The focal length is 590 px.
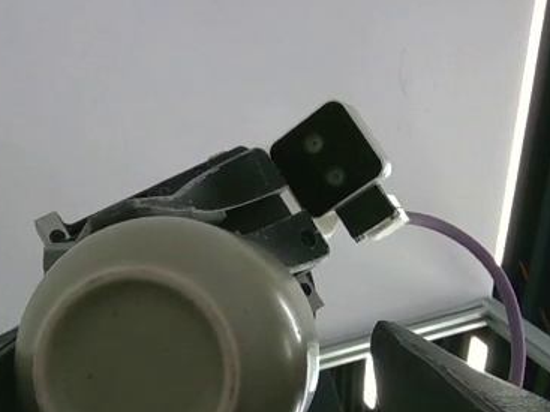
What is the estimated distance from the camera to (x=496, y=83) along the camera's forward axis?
84.0 cm

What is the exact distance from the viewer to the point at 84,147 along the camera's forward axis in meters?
0.658

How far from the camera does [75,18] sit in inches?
23.93

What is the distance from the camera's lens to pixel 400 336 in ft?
0.428

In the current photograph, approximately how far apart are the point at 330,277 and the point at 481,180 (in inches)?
10.25

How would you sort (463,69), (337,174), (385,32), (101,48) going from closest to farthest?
(337,174) < (101,48) < (385,32) < (463,69)

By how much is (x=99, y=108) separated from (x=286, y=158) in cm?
43.4

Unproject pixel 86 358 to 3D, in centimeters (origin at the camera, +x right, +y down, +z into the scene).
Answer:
(-3.4, 2.7, 10.0)

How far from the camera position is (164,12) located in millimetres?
641

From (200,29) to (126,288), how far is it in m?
0.603

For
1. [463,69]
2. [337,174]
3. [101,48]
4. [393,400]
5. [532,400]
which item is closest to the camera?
[532,400]

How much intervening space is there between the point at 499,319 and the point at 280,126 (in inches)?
20.63

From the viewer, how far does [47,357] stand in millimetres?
100

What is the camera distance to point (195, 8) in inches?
25.70

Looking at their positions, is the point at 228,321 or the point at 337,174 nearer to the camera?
the point at 228,321

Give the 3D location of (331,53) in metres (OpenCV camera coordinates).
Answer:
(0.065, -0.181, 0.733)

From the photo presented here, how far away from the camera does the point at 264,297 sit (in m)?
0.107

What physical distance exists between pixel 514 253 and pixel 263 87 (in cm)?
228.6

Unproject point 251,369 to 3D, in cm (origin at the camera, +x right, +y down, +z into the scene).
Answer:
(-0.4, 2.8, 9.9)

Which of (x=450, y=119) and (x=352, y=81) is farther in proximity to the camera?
(x=450, y=119)

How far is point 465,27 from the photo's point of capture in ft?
2.587

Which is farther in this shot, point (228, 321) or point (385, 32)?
point (385, 32)

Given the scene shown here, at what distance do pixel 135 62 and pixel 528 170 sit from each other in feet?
7.238
